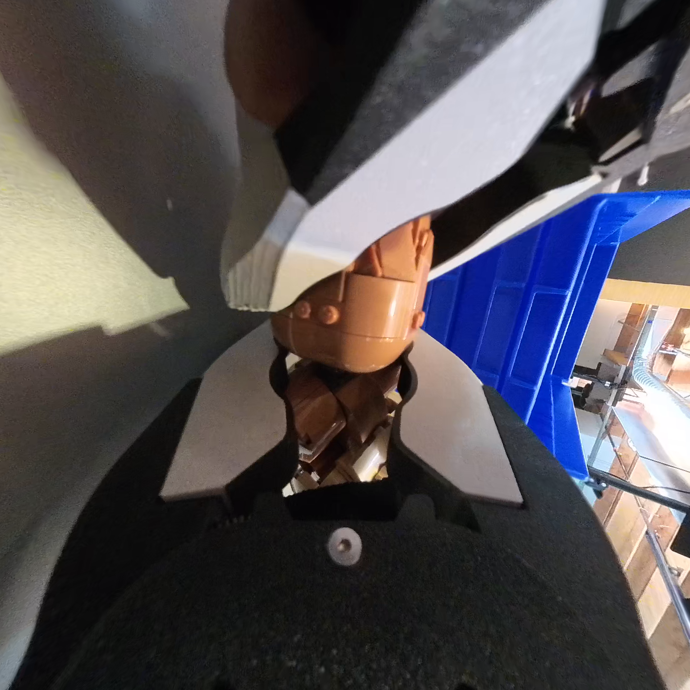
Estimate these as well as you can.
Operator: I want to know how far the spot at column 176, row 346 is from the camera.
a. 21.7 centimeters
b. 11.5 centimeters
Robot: b. 11.5 centimeters
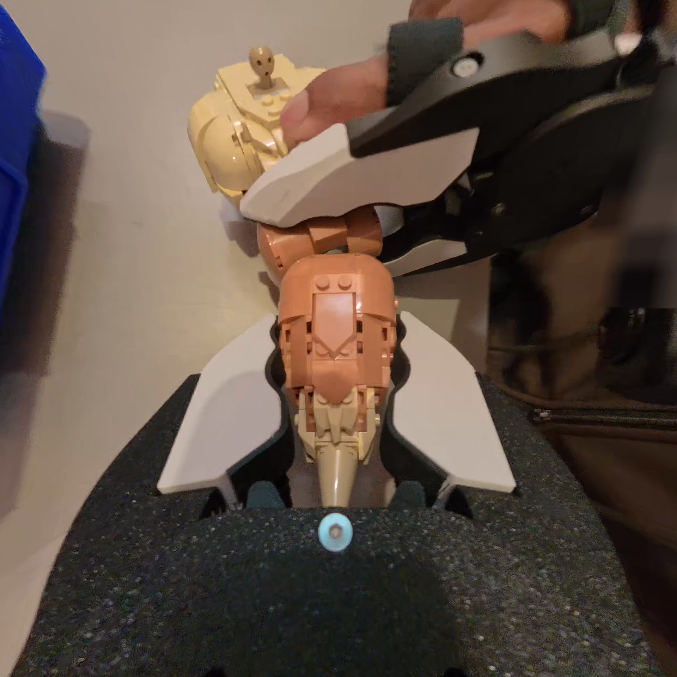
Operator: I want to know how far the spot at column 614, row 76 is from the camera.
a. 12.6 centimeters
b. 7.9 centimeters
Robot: b. 7.9 centimeters
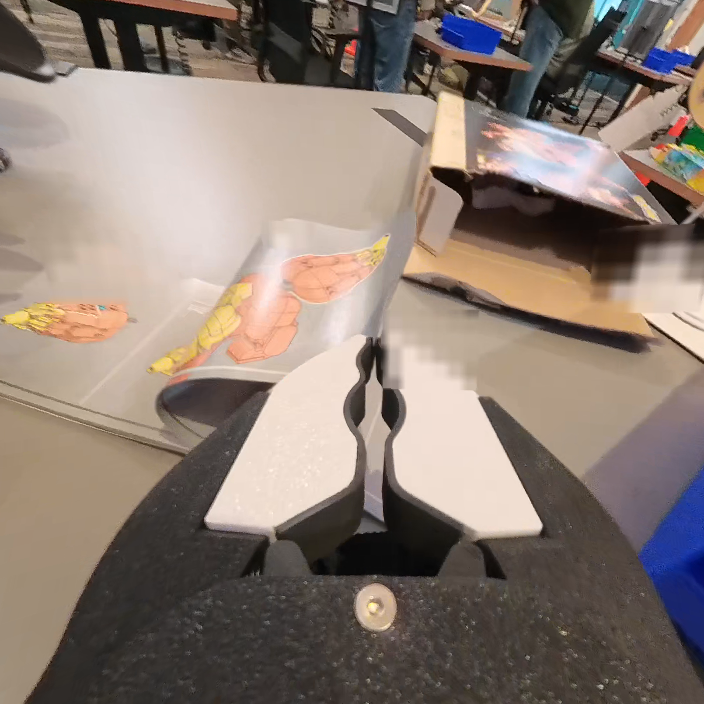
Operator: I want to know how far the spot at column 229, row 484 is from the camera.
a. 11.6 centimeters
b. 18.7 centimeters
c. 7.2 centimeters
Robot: c. 7.2 centimeters
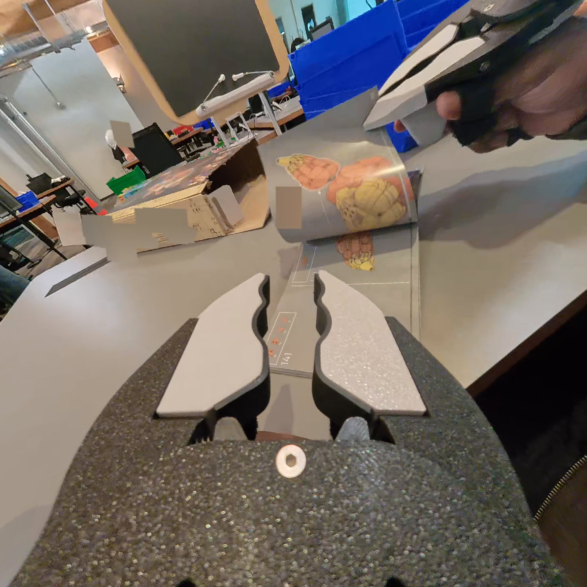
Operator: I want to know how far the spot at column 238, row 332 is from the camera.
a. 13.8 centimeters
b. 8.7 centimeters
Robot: b. 8.7 centimeters
